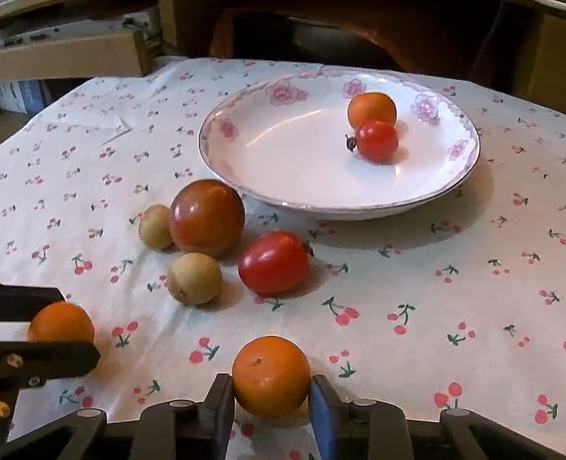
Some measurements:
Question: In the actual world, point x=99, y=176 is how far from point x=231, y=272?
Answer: approximately 6.1 inches

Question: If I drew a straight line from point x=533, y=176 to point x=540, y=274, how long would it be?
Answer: approximately 4.0 inches

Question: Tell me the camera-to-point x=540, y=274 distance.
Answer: approximately 8.1 inches

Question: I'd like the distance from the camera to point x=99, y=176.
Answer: approximately 12.1 inches

